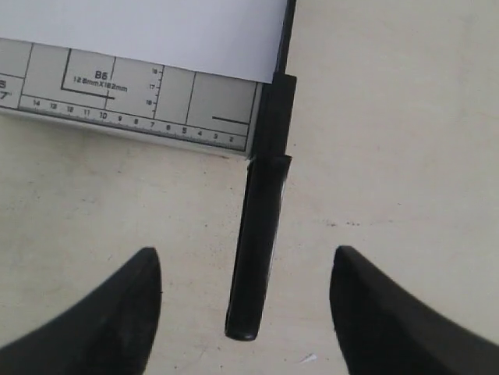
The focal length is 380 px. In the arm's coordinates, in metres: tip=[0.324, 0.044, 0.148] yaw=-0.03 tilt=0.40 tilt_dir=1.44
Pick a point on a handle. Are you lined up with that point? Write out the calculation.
Handle: pixel (257, 234)
Spot straight below the gripper: (233, 224)
Gap right in the image ≈ 0.010 m
Gap up in the image ≈ 0.003 m
Image right, in the arm's axes = (cos(yaw), sin(yaw)) = (cos(-0.03), sin(-0.03)) = (1.000, -0.030)
Image up, in the arm's axes = (-sin(yaw), cos(yaw)) = (0.030, 1.000)
Move = gap right * image right + gap up * image up = 0.010 * (1.000, -0.030) + 0.003 * (0.030, 1.000) = (0.010, 0.003) m
Target = tip + move = (0.324, 0.044) + (0.010, 0.003) = (0.334, 0.047) m
Length of the move = sqrt(0.010^2 + 0.003^2) = 0.010 m
Lined up (within 0.02 m)? 0.010 < 0.02, so yes
